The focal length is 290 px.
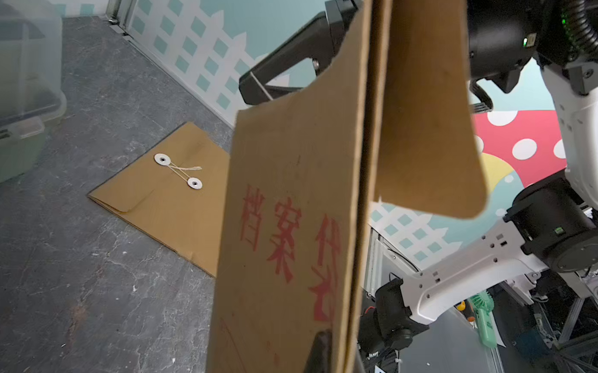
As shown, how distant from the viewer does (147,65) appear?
0.65 meters

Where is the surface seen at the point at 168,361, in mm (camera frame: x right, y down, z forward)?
(-149, 192, 360)

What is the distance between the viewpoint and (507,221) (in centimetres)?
36.1

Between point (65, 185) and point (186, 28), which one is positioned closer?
point (65, 185)

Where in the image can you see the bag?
[286, 203]

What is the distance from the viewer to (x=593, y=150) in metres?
0.22

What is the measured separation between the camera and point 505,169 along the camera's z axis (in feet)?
2.01

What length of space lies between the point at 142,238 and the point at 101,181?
3.83 inches

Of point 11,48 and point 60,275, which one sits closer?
point 11,48

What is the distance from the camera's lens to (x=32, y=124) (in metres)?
0.31

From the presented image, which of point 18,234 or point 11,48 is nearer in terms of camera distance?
point 11,48

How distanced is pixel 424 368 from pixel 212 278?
0.49 meters

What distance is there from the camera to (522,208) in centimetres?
34.7

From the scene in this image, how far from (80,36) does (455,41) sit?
712 mm

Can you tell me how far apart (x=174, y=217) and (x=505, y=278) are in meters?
0.48

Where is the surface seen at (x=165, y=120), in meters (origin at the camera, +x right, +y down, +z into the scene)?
(-0.249, -0.117, 0.582)

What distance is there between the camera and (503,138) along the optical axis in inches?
22.89

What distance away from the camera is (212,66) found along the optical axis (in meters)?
0.72
